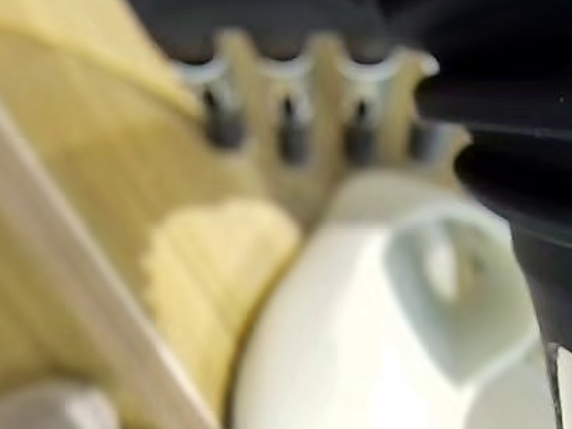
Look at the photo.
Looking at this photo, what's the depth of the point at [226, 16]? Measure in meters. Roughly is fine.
0.10 meters
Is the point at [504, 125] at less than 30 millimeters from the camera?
no
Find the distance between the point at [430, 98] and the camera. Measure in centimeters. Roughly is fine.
8 centimeters
